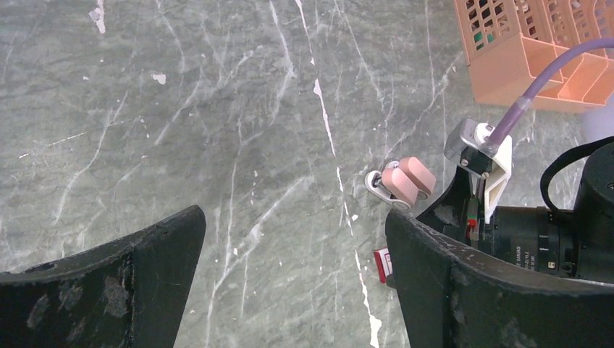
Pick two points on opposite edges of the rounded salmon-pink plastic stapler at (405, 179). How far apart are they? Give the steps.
True size ≈ 6.7 cm
Edges: (379, 197), (425, 167)
Size in pixels = √((425 − 379)² + (197 − 167)²) = 55 px
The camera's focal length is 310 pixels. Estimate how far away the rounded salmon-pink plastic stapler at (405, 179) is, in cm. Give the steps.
Distance from the camera = focal length × true size ÷ size in pixels = 310 × 6.7 ÷ 55 = 37.8 cm
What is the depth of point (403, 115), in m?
0.439
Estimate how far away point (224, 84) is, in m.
0.340
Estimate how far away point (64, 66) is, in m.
0.282
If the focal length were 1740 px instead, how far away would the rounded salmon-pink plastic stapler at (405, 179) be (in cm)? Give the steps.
Distance from the camera = focal length × true size ÷ size in pixels = 1740 × 6.7 ÷ 55 = 212.0 cm
